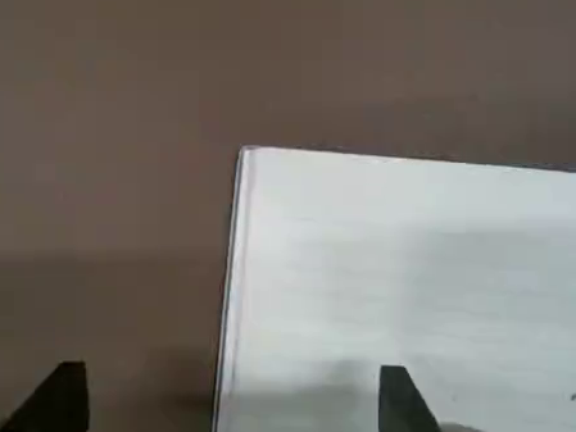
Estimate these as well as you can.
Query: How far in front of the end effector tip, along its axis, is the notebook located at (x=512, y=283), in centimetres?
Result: 1.2 cm forward.
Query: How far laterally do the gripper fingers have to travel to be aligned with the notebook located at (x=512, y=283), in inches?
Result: For the notebook located at (x=512, y=283): 3.6 in right.
